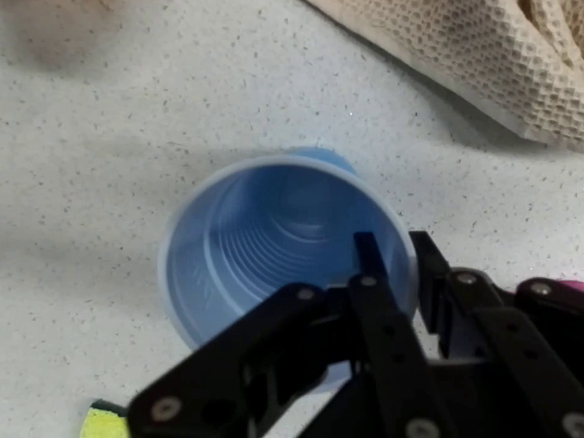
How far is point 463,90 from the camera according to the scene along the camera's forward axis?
0.724 ft

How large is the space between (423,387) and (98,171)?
254 millimetres

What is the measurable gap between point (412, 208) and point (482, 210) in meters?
0.042

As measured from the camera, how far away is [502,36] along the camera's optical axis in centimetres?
18.8

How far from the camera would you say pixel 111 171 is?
27.9 centimetres

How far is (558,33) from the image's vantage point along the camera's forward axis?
186 millimetres

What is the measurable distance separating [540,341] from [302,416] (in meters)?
0.267

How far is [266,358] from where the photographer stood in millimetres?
102

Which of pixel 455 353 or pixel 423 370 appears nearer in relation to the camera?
pixel 423 370

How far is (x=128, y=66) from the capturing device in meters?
0.255

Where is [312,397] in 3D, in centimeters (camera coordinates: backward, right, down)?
(-31.9, 1.5, 12.8)

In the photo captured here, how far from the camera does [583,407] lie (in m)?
0.071

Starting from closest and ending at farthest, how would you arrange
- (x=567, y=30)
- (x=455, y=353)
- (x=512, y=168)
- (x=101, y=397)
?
(x=455, y=353) → (x=567, y=30) → (x=512, y=168) → (x=101, y=397)

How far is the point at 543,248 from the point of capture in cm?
26.7

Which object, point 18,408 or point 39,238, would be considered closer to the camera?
point 39,238

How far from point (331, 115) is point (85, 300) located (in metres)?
0.209

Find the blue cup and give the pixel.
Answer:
[259,243]

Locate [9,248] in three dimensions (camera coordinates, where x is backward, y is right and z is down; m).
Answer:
(-0.305, -0.187, 0.020)
